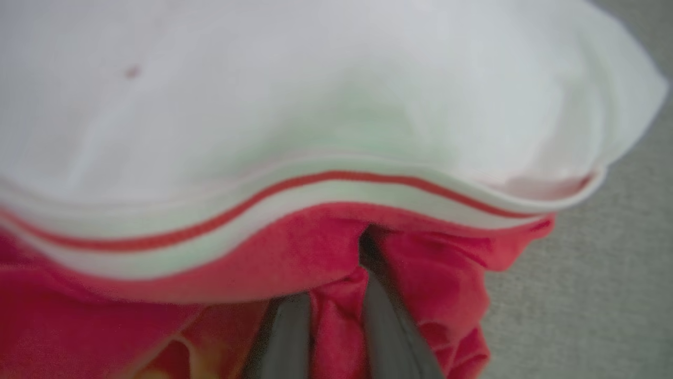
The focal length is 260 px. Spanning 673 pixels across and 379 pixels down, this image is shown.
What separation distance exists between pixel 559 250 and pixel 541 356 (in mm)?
42

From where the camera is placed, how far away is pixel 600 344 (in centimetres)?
9.5

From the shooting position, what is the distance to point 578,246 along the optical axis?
0.316 ft

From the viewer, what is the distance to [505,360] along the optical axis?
0.313 ft

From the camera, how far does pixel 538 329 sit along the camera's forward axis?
0.10 metres

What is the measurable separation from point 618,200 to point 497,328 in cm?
7.1

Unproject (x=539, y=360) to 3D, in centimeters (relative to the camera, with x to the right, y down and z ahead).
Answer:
(8.0, 7.0, 9.5)

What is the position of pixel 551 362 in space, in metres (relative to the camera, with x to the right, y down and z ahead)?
(0.086, 0.072, 0.095)

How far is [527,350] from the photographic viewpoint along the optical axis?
0.10m

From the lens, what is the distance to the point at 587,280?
0.315 ft

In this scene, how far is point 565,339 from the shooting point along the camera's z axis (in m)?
0.10

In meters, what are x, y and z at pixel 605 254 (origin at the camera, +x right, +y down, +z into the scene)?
(0.108, 0.029, 0.096)

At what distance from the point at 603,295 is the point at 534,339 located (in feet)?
0.11

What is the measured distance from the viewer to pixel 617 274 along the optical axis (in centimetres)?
9.6

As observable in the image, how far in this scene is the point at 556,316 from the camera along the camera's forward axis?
96 millimetres
